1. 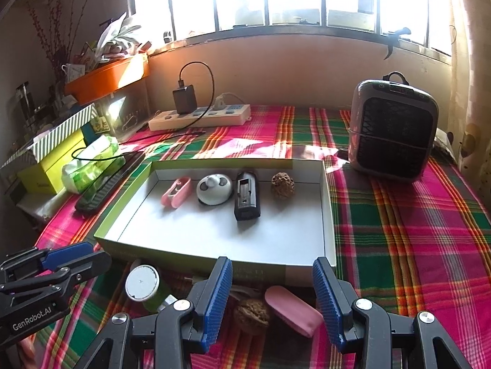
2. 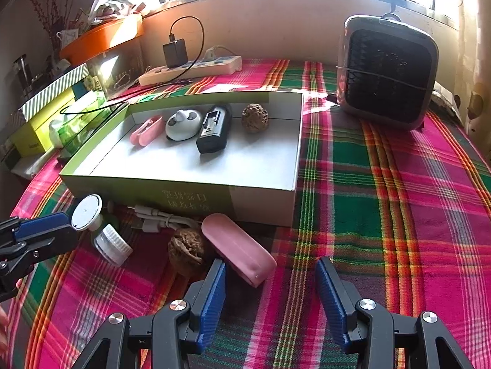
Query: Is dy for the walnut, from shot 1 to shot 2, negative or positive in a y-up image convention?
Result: Positive.
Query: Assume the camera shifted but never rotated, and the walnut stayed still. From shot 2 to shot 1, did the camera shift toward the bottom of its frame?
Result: No.
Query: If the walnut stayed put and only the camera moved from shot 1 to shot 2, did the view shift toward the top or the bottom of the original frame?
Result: The bottom.
